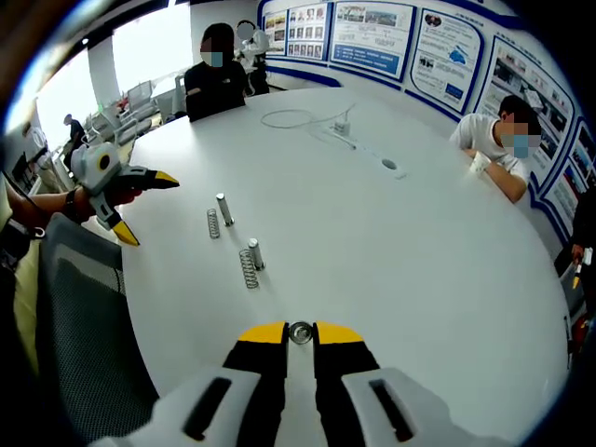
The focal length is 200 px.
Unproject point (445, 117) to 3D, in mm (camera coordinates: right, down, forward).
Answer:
(1422, -1104, 1309)

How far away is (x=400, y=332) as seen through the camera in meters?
0.205

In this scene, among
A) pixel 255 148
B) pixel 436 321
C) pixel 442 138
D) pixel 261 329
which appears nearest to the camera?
pixel 261 329

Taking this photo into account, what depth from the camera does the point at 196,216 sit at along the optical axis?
0.979 ft

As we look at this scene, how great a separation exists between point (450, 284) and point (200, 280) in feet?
1.248

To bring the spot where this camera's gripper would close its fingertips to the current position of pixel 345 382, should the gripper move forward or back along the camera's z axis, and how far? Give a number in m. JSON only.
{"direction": "back", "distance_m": 0.076}

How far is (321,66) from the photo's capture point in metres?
2.146

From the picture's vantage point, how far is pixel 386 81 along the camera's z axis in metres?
1.604

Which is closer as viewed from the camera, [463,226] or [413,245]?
[413,245]

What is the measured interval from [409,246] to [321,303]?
174 mm

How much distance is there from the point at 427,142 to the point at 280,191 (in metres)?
0.616

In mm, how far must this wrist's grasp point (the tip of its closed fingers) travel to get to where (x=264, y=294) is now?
119

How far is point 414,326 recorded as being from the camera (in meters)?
0.209

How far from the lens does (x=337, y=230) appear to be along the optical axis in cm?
29.7

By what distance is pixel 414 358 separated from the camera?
0.182m

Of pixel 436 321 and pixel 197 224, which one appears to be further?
pixel 197 224

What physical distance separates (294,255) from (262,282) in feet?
0.191

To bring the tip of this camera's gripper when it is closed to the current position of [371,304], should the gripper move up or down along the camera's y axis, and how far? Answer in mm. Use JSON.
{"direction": "down", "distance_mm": 35}

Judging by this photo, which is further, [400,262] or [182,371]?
[400,262]

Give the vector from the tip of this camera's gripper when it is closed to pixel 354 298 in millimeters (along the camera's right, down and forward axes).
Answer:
(63, 26, 109)

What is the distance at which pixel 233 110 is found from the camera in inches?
23.73

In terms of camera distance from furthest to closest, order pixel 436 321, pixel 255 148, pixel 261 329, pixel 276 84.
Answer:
pixel 276 84, pixel 255 148, pixel 436 321, pixel 261 329

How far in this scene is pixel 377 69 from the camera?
5.144 ft

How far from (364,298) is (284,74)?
13.010ft

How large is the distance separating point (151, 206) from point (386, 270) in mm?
436

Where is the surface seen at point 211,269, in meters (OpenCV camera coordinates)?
(-0.122, 0.055, 0.245)

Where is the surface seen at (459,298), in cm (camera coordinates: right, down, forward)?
(25.9, 11.3, 23.0)
